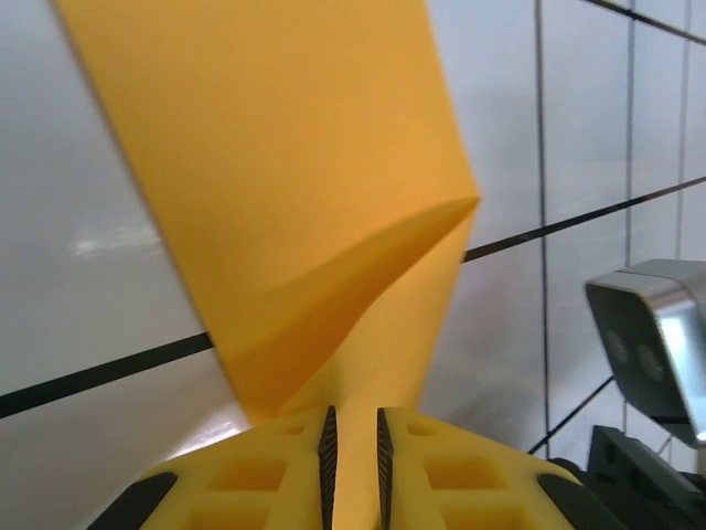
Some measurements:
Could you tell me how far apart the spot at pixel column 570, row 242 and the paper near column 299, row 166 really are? I get 15.4 cm.
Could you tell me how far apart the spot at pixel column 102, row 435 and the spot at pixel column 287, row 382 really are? I get 4.2 cm.
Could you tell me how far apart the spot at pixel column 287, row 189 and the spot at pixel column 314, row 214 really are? I get 1.0 cm.
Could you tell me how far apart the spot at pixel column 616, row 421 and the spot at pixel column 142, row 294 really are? I get 29.0 cm.
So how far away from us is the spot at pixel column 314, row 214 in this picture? About 11.3 cm.
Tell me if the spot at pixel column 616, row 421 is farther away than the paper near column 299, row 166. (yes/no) Yes
